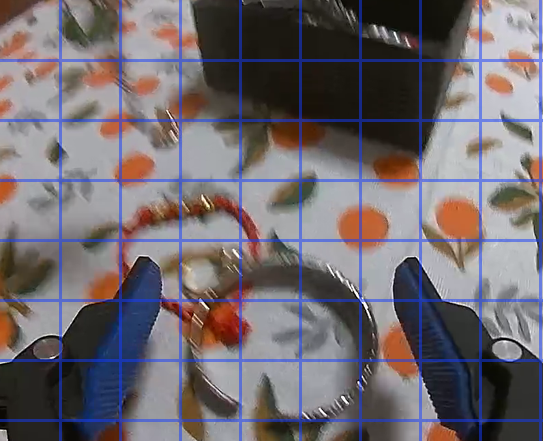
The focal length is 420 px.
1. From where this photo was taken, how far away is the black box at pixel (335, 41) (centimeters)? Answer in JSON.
{"result_cm": 16.3}
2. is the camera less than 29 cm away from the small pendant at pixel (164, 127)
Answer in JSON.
{"result": true}
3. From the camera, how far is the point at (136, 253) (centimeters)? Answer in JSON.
{"result_cm": 16.9}
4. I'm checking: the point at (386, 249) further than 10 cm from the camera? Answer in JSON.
{"result": true}
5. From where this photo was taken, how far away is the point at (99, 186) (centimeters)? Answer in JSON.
{"result_cm": 19.3}
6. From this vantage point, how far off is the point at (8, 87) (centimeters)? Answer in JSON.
{"result_cm": 25.9}
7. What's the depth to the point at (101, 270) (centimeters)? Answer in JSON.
{"result_cm": 16.5}
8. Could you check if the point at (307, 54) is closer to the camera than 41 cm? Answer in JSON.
{"result": true}
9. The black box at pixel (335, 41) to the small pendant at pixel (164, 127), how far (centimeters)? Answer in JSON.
{"result_cm": 10.2}
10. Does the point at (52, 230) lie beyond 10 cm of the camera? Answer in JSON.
{"result": true}
